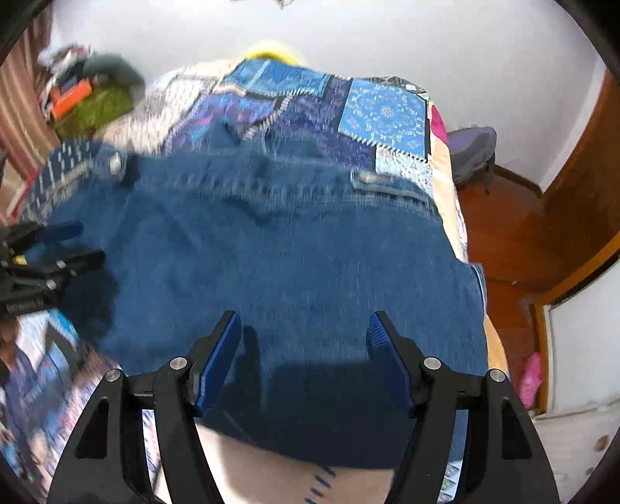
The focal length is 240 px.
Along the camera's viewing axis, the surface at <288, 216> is 19.5 centimetres out.
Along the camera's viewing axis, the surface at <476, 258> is 88.3 centimetres out.
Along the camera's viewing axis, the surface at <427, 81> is 87.5 centimetres out.
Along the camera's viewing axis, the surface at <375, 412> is 11.9 centimetres out.
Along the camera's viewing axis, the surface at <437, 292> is 15.4 centimetres out.
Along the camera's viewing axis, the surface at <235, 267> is 16.9 centimetres out.
